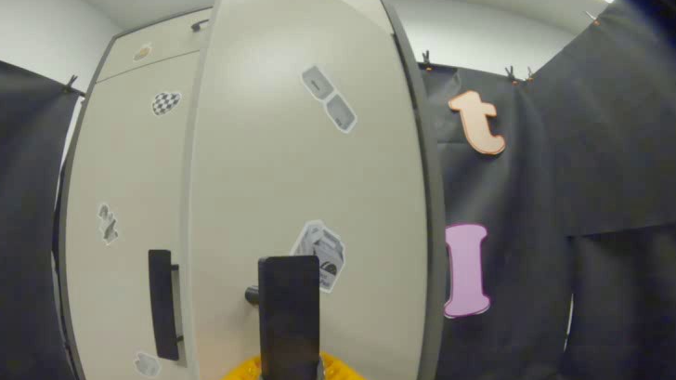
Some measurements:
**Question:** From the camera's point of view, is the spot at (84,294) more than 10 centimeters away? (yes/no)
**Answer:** yes

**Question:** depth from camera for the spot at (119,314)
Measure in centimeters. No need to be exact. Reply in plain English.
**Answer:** The spot at (119,314) sits 28 centimeters from the camera.

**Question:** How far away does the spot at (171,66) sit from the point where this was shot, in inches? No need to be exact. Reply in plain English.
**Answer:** The spot at (171,66) has a depth from the camera of 15 inches.

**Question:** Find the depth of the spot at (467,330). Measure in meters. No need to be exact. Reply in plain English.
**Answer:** The estimated depth of the spot at (467,330) from the camera is 0.84 meters.

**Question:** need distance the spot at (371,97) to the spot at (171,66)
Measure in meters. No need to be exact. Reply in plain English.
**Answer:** The spot at (371,97) and the spot at (171,66) are 0.32 meters apart.

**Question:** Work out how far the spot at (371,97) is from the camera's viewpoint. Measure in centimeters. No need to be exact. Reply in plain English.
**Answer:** The spot at (371,97) lies at roughly 30 centimeters from the camera.

